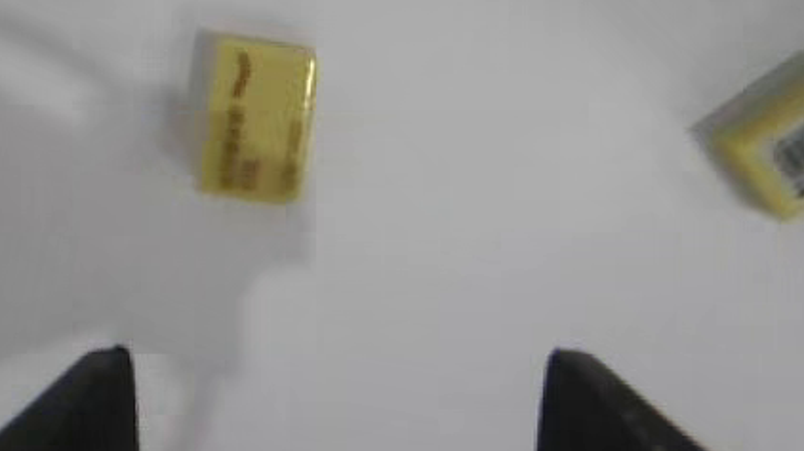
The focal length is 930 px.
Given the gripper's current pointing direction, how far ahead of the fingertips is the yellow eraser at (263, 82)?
7.3 cm
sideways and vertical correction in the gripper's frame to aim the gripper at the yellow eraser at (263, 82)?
left by 1.3 cm; up by 2.3 cm
